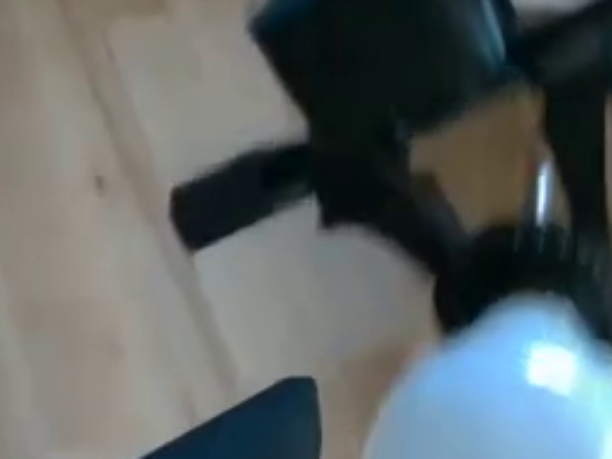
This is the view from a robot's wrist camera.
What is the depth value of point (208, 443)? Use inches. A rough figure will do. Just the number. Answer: 3
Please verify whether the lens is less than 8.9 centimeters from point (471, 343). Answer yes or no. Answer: No.
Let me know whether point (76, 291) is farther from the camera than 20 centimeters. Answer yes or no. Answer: Yes.
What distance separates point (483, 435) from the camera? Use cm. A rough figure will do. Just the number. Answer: 13
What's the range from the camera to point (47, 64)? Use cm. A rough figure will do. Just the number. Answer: 49
